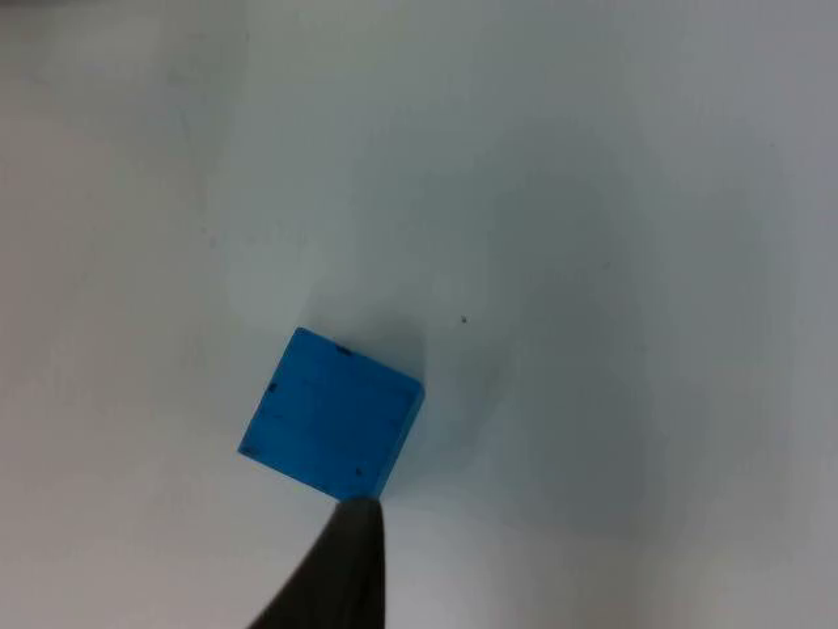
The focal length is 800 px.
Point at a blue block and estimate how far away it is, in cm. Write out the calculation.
Position in the image: (330, 425)
Edges: (268, 388), (399, 450)
Size in the image = sqrt((399 - 268)**2 + (450 - 388)**2) = 145 px
True size ~ 5.2 cm
Distance from the camera = focal length * true size / size in the image = 800 * 5.2 / 145 = 28.7 cm
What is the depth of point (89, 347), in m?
0.34
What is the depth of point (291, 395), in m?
0.28
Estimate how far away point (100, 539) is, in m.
0.33
